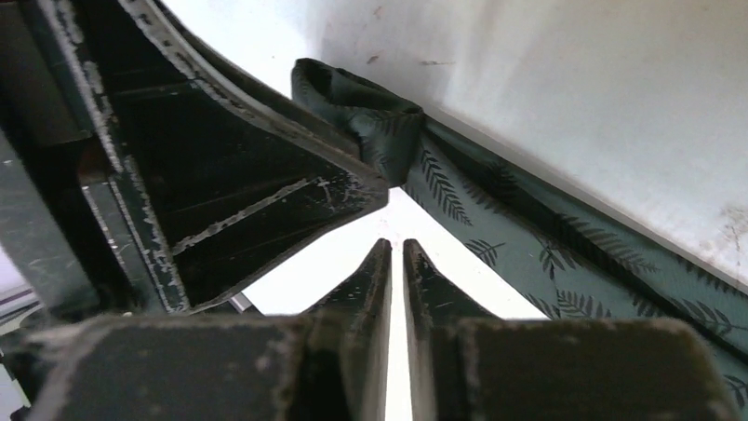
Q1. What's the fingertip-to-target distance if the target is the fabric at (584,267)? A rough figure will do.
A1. approximately 70 millimeters

